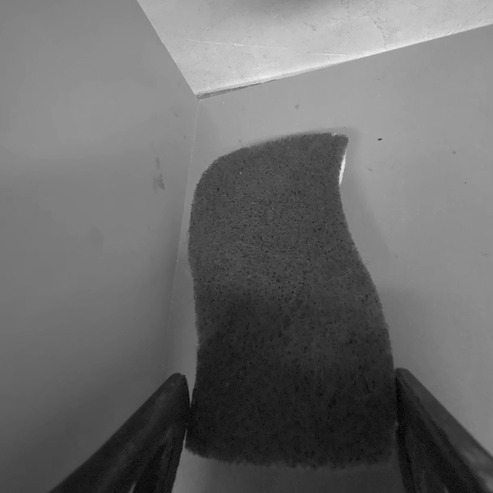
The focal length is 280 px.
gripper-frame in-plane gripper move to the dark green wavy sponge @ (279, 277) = Left: 3 mm, up: 28 mm
